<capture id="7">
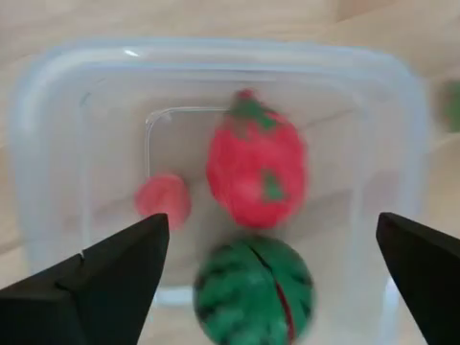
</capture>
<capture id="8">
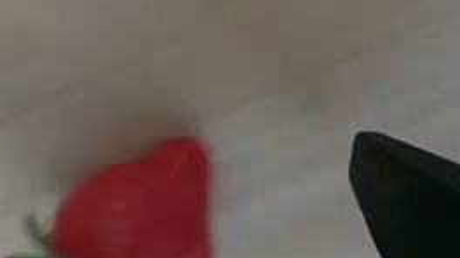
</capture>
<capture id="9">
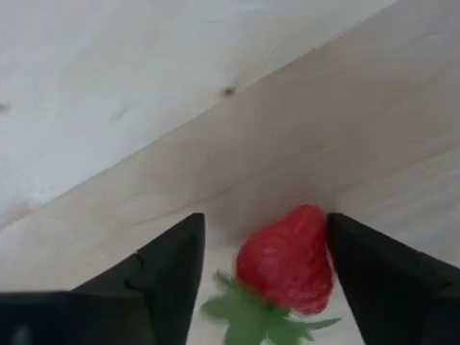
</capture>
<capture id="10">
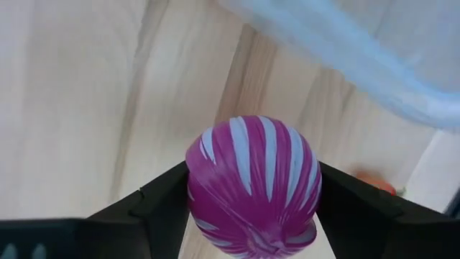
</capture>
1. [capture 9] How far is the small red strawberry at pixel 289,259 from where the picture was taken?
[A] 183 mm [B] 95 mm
[B]
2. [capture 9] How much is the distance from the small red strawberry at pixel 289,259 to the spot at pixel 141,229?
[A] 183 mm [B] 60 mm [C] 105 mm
[B]
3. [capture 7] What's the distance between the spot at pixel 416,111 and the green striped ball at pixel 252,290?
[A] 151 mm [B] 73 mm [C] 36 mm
[A]
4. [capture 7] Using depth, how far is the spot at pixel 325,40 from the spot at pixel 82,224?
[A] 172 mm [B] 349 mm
[A]
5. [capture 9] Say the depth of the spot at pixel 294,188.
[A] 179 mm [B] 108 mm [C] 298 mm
[B]
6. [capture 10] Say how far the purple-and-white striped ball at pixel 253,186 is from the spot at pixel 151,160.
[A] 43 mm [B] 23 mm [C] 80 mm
[C]
